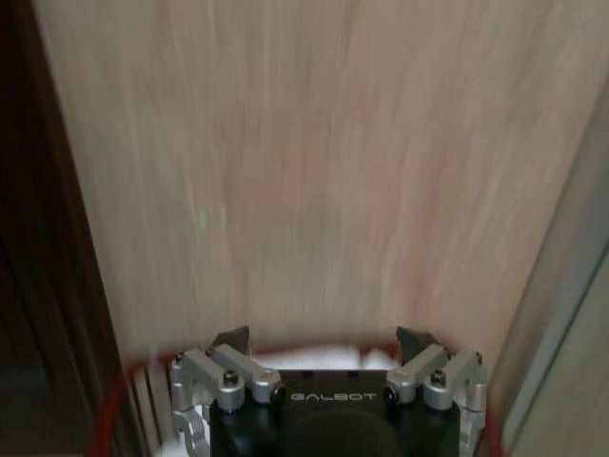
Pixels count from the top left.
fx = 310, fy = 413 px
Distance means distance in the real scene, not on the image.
The Euclidean distance from the spot at <226, 356> to the spot at <470, 391> measures 0.120 m.
The scene depth at the spot at <424, 367> is 0.141 m.
The scene depth at the spot at <470, 391> is 0.153 m.
The estimated depth of the spot at <226, 356> from the camera is 0.145 m.
